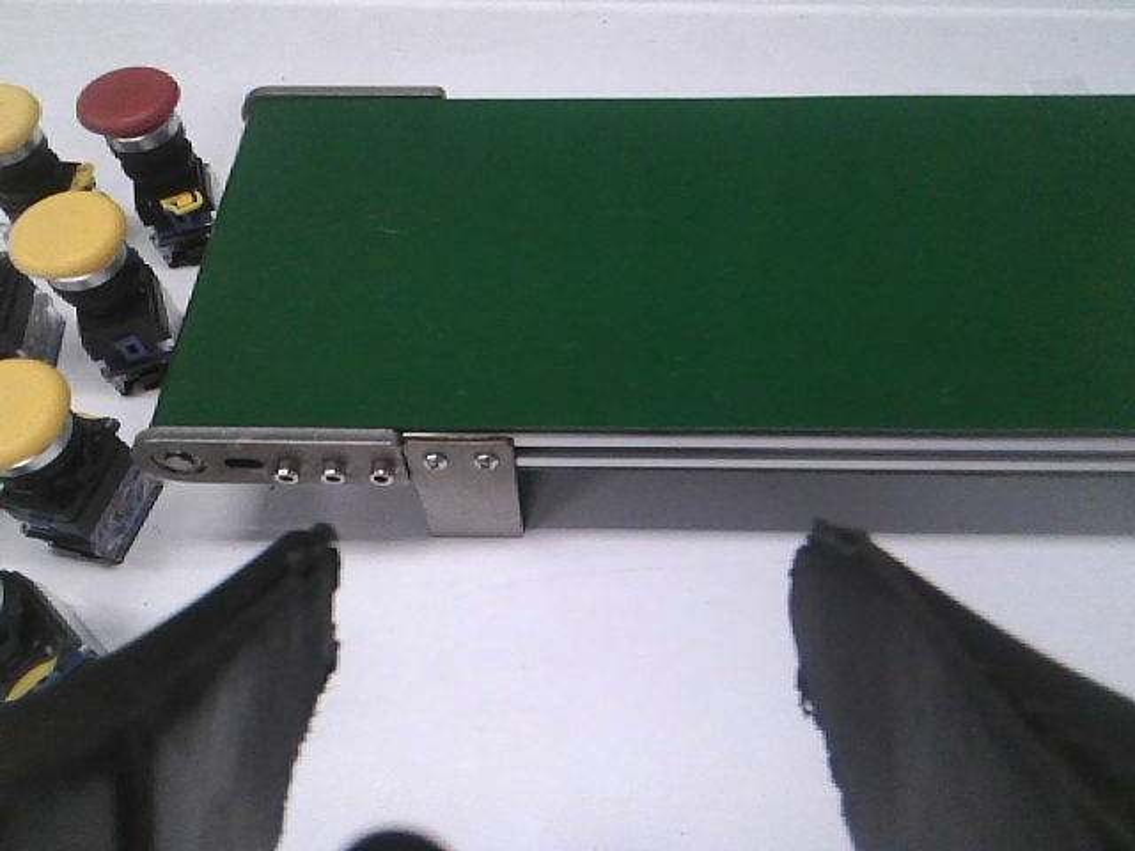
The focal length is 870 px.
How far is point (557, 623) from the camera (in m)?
0.307
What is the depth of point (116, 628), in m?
0.308
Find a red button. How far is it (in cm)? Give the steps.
Pixel: (128, 101)
Endpoints: (77, 102), (176, 102)
Apparent size = 176 − 77 = 99 px
Real size ≈ 3.6 cm
Depth = focal length × real size / apparent size = 870 × 3.6 / 99 = 31.6 cm
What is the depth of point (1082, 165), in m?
0.325
